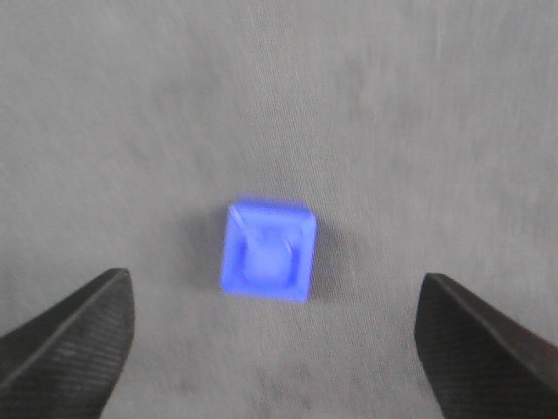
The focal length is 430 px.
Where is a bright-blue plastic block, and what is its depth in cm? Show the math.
Location: (268, 255)
Endpoints: (225, 243), (313, 254)
Span in pixels = √((313 - 225)² + (254 - 243)²) = 89 px
True span ≈ 4.6 cm
Depth = focal length × true span / span in pixels = 430 × 4.6 / 89 = 22.2 cm
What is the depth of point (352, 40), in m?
0.29
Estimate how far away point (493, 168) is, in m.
0.29
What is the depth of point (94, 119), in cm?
29.4
